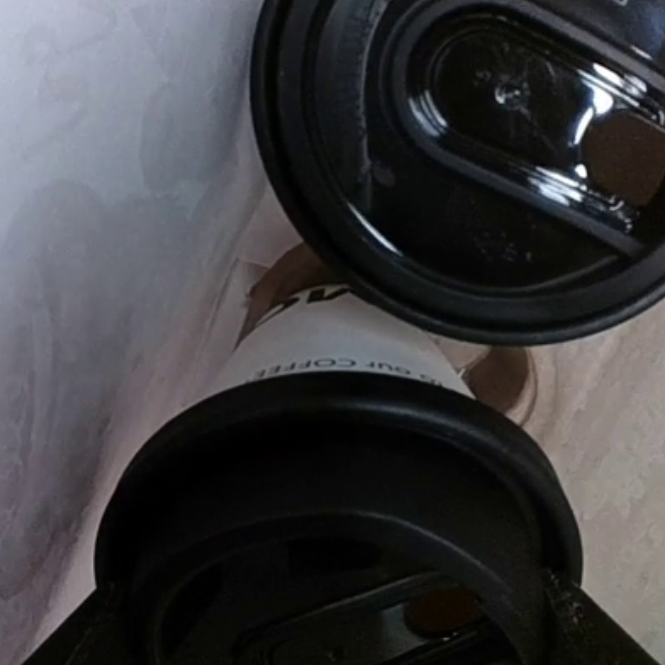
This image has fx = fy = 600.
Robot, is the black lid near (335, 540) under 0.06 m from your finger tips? Yes
